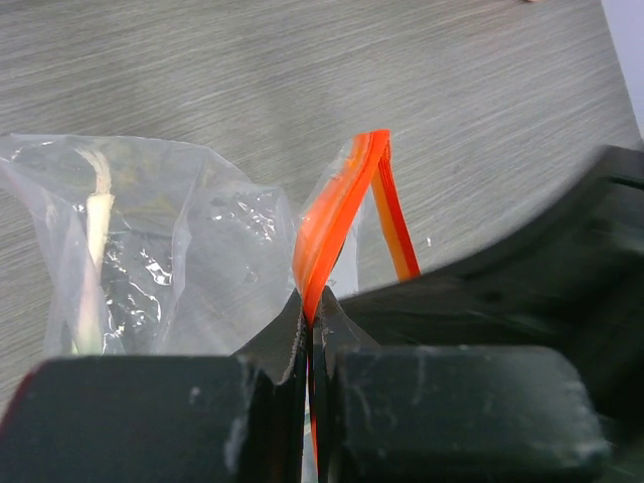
> I'm trying to figure out if the surface at 583,150 or the surface at 93,213 is closer to the camera. Which?
the surface at 93,213
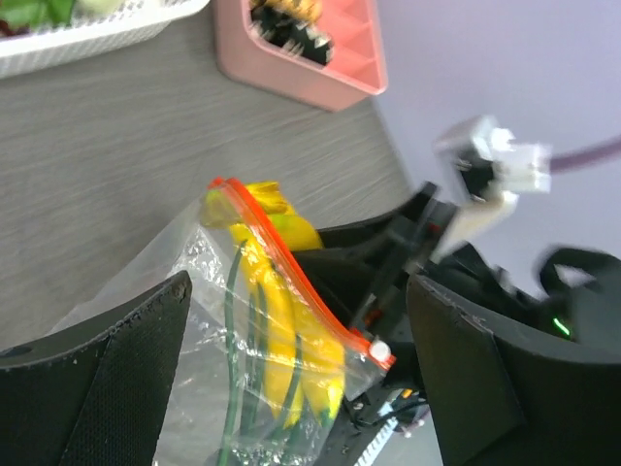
> I'm trying to figure out if the surface at 54,318 or the surface at 273,292 is closer to the camera. Which?
the surface at 273,292
